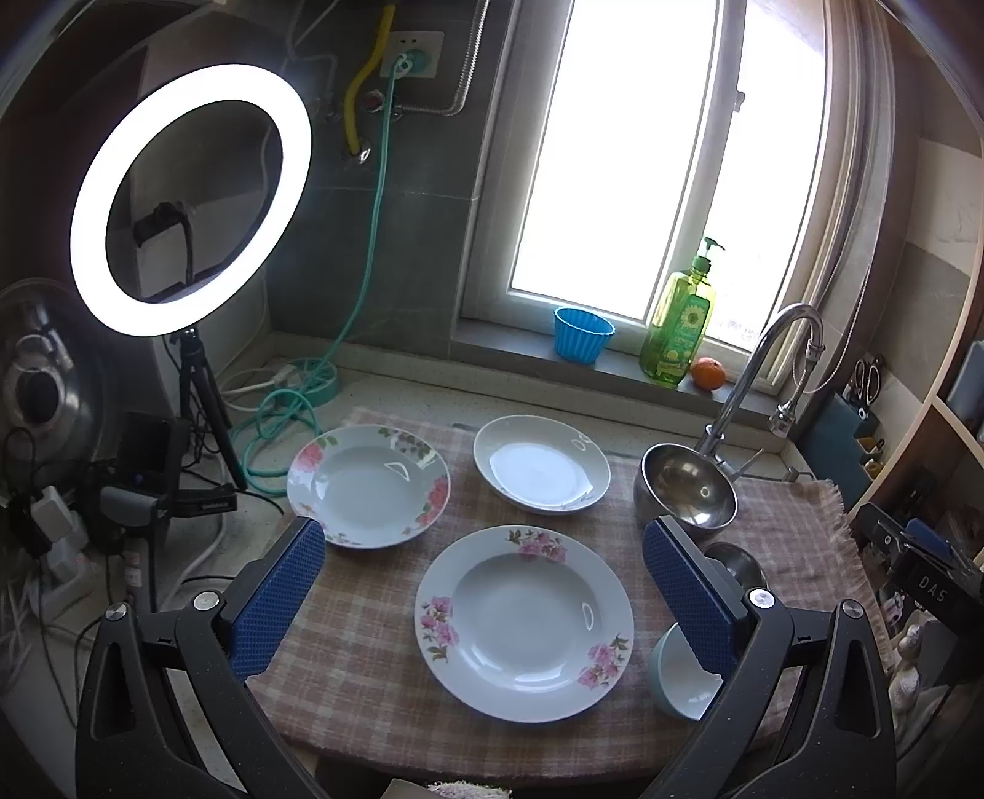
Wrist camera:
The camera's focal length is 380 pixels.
Prompt: How broad is the blue ribbed bowl (mm)? Reply in plain English.
Response: From the image, the width of the blue ribbed bowl is estimated at 91mm.

Prompt: Which has the larger distance to the camera, the blue ribbed bowl or the white plate at (524, 628)? Reply in plain English.
Response: Comparing the white plate at (524, 628) and the blue ribbed bowl, the more distant object is the blue ribbed bowl.

